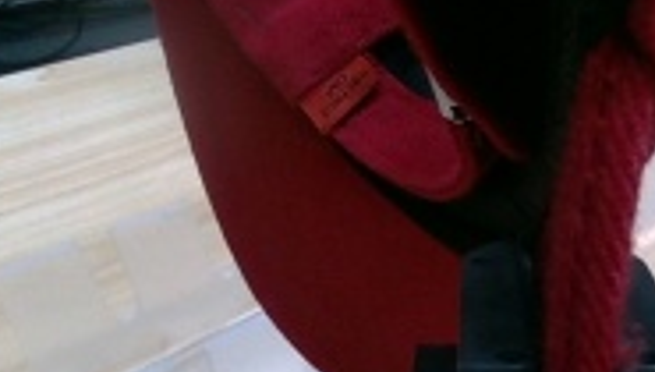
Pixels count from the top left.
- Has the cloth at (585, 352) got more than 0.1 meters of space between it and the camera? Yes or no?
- no
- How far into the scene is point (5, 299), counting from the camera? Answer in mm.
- That's 258 millimeters.
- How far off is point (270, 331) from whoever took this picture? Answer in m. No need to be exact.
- 0.24 meters or so.
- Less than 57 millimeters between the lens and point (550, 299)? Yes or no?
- no
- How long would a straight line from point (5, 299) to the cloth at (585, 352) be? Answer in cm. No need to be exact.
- Roughly 23 centimeters.
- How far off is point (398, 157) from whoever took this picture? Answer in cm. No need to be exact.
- 12 centimeters.
